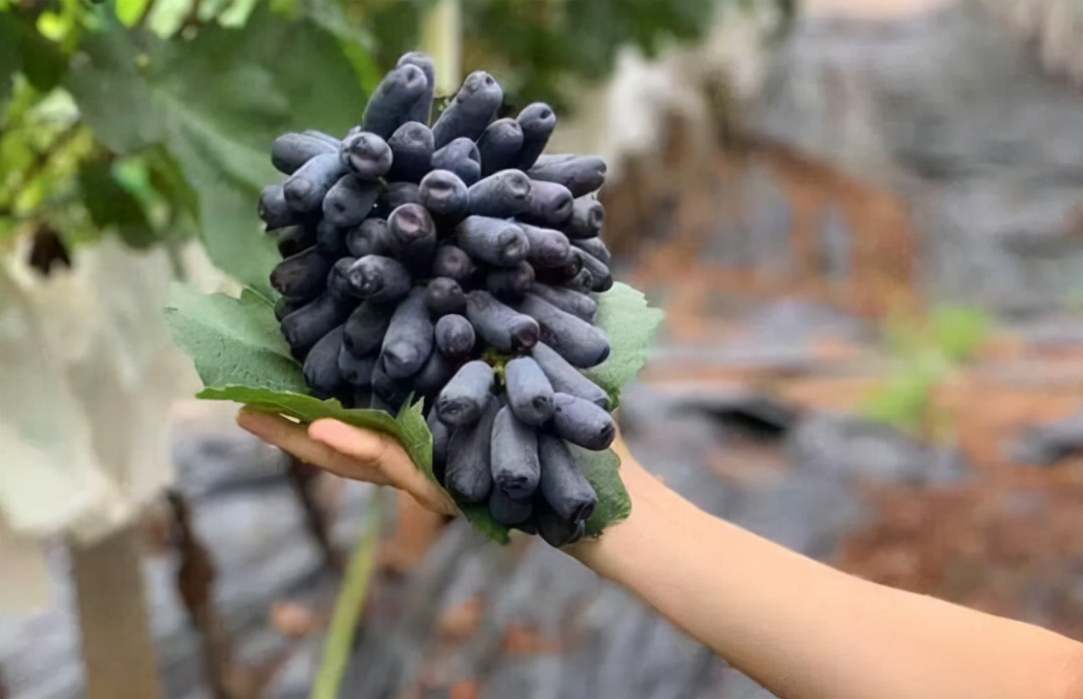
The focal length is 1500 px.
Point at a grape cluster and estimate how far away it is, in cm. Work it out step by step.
Position in the image: (455, 286)
Edge pixels: (368, 104), (572, 537)
Apparent span = √((572 − 368)² + (537 − 104)²) = 479 px
True span ≈ 21.7 cm
Distance from the camera = focal length × true span / apparent span = 1500 × 21.7 / 479 = 68.0 cm
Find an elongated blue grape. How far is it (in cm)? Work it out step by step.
Position in the image: (472, 456)
Edge pixels: (463, 502), (486, 396)
Apparent span = √((486 − 463)² + (502 − 396)²) = 108 px
True span ≈ 4.9 cm
Distance from the camera = focal length × true span / apparent span = 1500 × 4.9 / 108 = 68.1 cm
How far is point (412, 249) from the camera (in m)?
0.668
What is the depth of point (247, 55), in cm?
92.9
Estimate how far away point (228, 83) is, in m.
0.920
